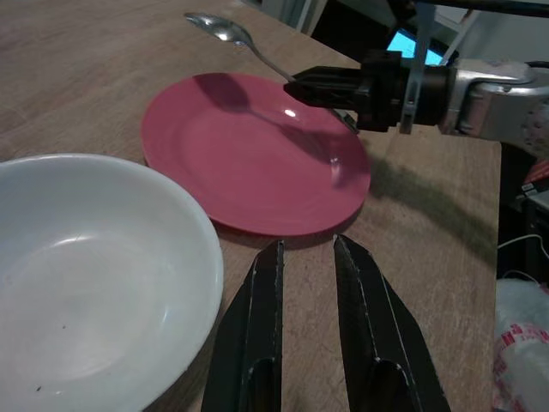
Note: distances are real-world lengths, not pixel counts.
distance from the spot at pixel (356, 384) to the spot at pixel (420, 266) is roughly 25.6 centimeters
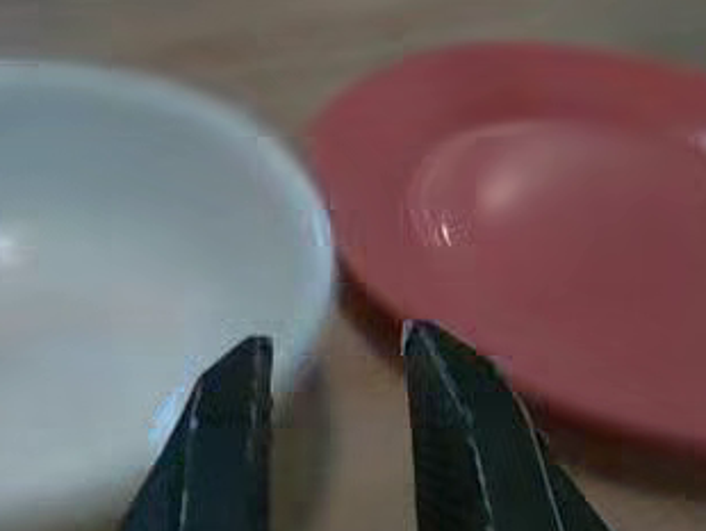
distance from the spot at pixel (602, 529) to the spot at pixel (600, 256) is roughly 23.1 centimeters
